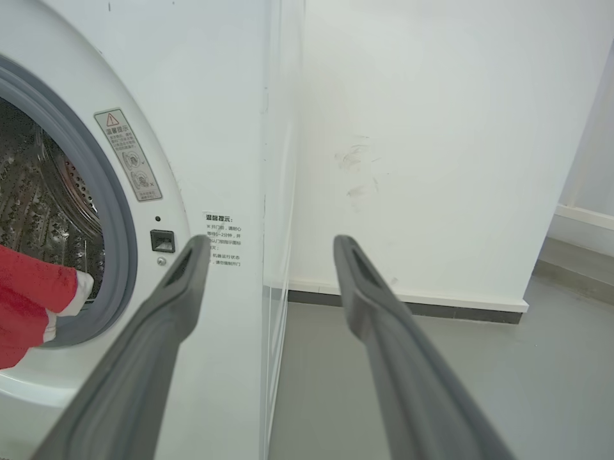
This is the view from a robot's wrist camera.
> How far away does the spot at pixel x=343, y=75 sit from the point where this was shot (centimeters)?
It's 76.8 cm away.
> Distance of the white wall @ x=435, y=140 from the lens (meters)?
About 0.821 m from the camera.
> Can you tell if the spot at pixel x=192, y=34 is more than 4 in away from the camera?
Yes
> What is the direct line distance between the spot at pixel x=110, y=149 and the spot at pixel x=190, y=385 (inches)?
It's about 10.3 in.
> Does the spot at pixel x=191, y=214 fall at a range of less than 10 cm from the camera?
No
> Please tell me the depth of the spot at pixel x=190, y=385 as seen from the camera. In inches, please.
Somewhere near 13.2 in.
